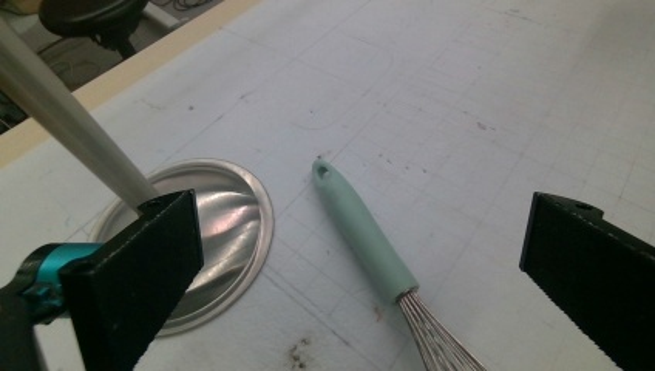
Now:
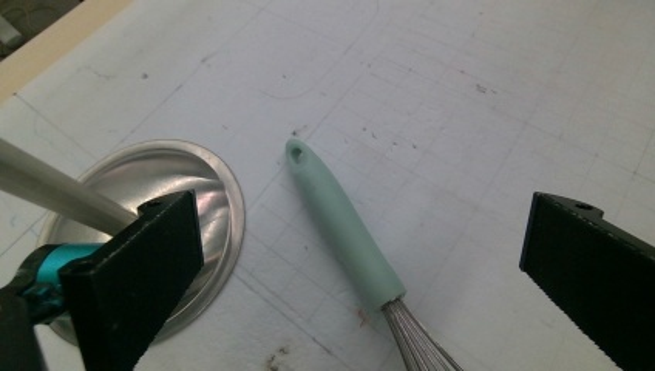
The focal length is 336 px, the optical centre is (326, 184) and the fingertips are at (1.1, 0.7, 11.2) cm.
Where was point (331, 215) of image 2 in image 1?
[352, 221]
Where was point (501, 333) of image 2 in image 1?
[506, 330]
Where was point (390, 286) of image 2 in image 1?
[403, 280]
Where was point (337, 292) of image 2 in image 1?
[356, 291]
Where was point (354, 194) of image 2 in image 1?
[372, 208]
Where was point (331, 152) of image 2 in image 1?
[351, 173]
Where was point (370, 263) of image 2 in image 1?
[386, 260]
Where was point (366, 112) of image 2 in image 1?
[382, 141]
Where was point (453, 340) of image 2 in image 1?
[463, 337]
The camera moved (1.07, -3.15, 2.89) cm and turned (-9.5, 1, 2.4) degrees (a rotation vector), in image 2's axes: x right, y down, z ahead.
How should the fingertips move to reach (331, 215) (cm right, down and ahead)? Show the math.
In image 1: (352, 221)
Lens distortion: small
Corrected for the turn = (352, 221) rotated by (9.5, -1, -2.4) degrees = (346, 164)
Disparity in y = 164 - 215 = -51 px
Pixels from centre = 164 - 184 = -20 px
Depth = (focal length * move down - pixels from centre * move ahead) / disparity = (336 * (-3.15) - (-20) * 2.89) / (-51) = (-1058.4 - (-57.8)) / (-51) = -1000.6 / (-51) = 19.6 cm
Right of the camera = (x - centre x) * depth / focal length = (331 - 326) * 19.6 / 336 = 0.3 cm
Down from the camera = (y - centre y) * depth / focal length = (215 - 184) * 19.6 / 336 = 1.8 cm
Offset = (right, down, depth) - fingertips = (0.3, 1.8, 19.6) - (1.1, 0.7, 11.2) = (-0.8, 1.1, 8.4) cm
Would closing now pinch that exact spot? no
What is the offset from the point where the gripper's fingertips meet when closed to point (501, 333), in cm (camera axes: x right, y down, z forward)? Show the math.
In image 1: (506, 330)
Lens distortion: small
Corrected for the turn = (506, 330) rotated by (9.5, -1, -2.4) degrees = (494, 260)
Disparity in y = 260 - 333 = -73 px
Pixels from centre = 260 - 184 = 76 px
Depth = (focal length * move down - pixels from centre * move ahead) / disparity = (336 * (-3.15) - 76 * 2.89) / (-73) = (-1058.4 - 219.64) / (-73) = -1278.04 / (-73) = 17.5 cm
Right of the camera = (x - centre x) * depth / focal length = (501 - 326) * 17.5 / 336 = 9.1 cm
Down from the camera = (y - centre y) * depth / focal length = (333 - 184) * 17.5 / 336 = 7.8 cm
Offset = (right, down, depth) - fingertips = (9.1, 7.8, 17.5) - (1.1, 0.7, 11.2) = (8.0, 7.1, 6.3) cm
Would closing now pinch that exact spot? no
